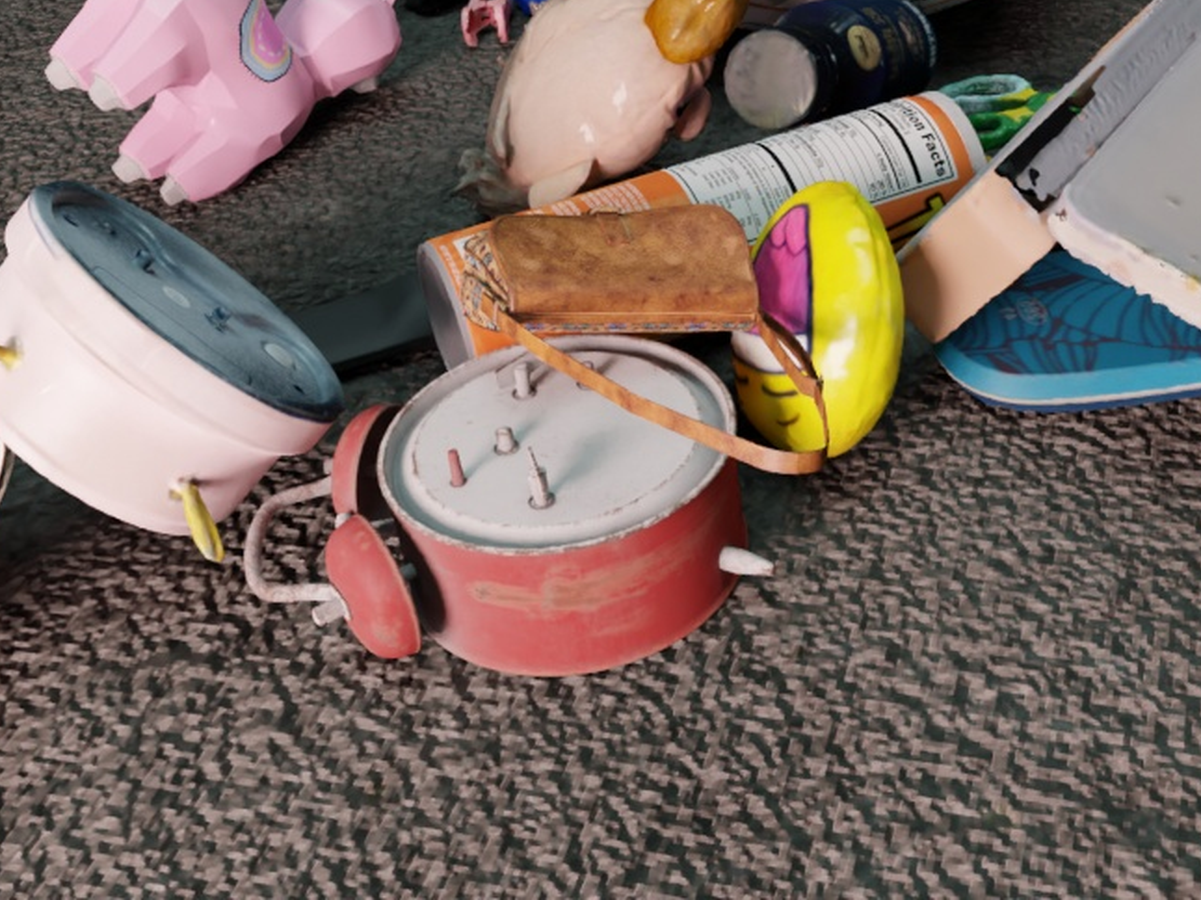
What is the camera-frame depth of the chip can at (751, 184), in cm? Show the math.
Edge pixels: (430, 306), (981, 145)
True size parallel to the image plane ≈ 21.7 cm
Size in the image = √((981 - 430)² + (306 - 145)²) = 574 px
Focal length ≈ 1710 px
Distance from the camera = focal length · true size / size in the image = 1710 · 21.7 / 574 = 64.6 cm
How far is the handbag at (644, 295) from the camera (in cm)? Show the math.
Edge pixels: (463, 274), (826, 437)
True size parallel to the image plane ≈ 11.7 cm
Size in the image = √((826 - 463)² + (437 - 274)²) = 398 px
Distance from the camera = focal length · true size / size in the image = 1710 · 11.7 / 398 = 50.3 cm
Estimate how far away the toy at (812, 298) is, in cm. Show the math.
Edge pixels: (849, 183), (796, 451)
True size parallel to the image plane ≈ 9.1 cm
Size in the image = √((849 - 796)² + (451 - 183)²) = 273 px
Distance from the camera = focal length · true size / size in the image = 1710 · 9.1 / 273 = 57.0 cm
